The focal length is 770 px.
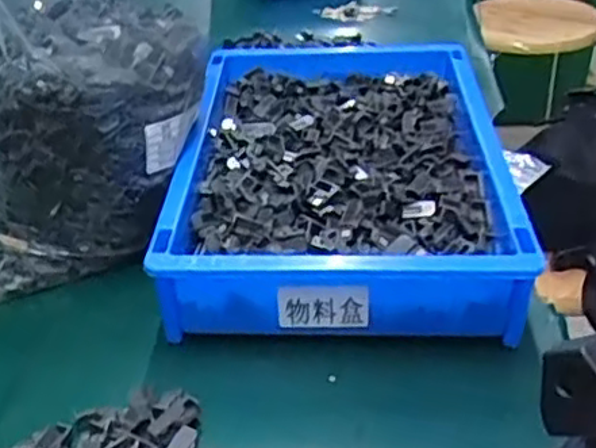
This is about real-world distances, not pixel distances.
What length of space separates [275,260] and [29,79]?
171 mm

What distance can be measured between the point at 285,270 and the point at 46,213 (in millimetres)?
169

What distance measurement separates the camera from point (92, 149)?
444mm

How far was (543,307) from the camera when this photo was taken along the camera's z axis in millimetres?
470

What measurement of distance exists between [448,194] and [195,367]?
196 mm

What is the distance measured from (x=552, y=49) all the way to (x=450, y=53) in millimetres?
1113

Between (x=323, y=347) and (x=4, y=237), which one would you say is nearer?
(x=323, y=347)

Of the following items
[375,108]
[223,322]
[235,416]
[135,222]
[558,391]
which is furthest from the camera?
[375,108]

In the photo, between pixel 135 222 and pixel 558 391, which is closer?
pixel 558 391

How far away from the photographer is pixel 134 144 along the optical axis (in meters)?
0.461

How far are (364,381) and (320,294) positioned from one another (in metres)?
0.055

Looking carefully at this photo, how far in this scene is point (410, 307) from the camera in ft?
1.404

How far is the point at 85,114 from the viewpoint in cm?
42.7

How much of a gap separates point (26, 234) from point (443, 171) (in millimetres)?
279

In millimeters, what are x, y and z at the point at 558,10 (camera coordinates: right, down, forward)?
(579, -475, 1751)

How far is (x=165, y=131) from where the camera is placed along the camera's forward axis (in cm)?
47.1

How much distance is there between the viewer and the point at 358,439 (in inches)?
15.73

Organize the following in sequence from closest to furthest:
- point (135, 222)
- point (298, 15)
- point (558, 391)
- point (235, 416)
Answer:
point (558, 391) < point (235, 416) < point (135, 222) < point (298, 15)

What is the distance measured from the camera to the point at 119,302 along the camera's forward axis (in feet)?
1.604

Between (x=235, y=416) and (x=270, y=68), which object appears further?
(x=270, y=68)

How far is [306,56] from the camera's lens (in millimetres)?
653

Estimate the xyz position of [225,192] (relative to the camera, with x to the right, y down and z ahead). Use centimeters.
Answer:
(-4.8, -2.0, 50.8)

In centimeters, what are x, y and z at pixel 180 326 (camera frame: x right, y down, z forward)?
(-6.9, 6.0, 45.0)
